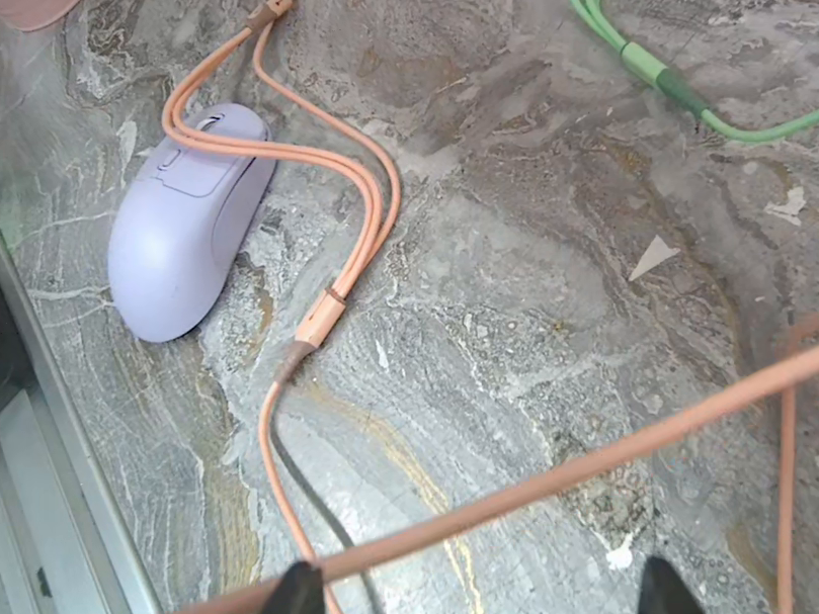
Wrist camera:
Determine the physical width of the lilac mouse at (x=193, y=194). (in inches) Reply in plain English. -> The width of the lilac mouse at (x=193, y=194) is 2.1 in.
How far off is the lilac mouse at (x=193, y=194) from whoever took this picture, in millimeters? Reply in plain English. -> The depth of the lilac mouse at (x=193, y=194) is 300 mm.
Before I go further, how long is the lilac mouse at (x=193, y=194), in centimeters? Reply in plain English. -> The true length of the lilac mouse at (x=193, y=194), not its pixel size, is 8.3 cm.
